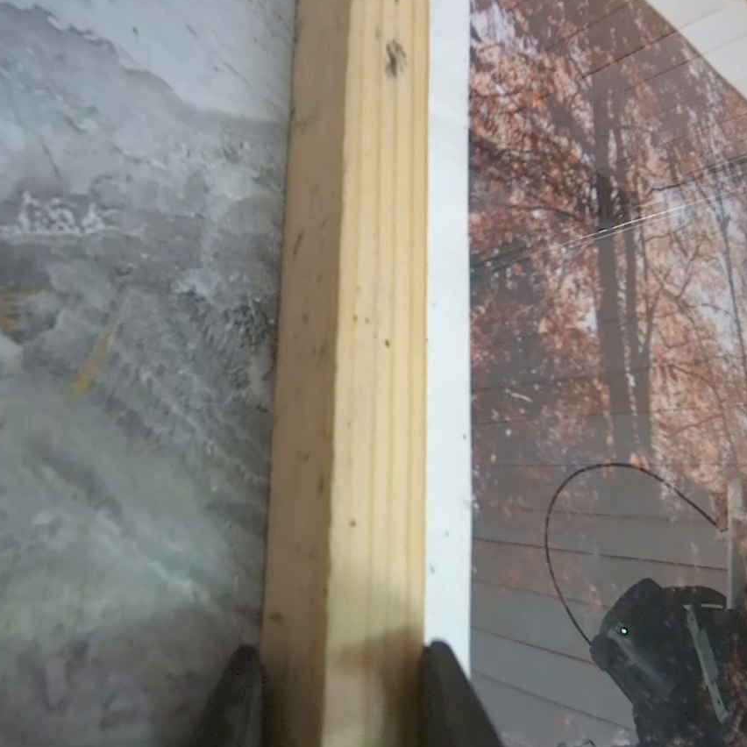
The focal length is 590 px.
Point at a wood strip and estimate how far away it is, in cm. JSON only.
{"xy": [343, 549], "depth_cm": 9.0}
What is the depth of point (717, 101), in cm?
22.8
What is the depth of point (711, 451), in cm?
18.6
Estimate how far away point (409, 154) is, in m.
0.114
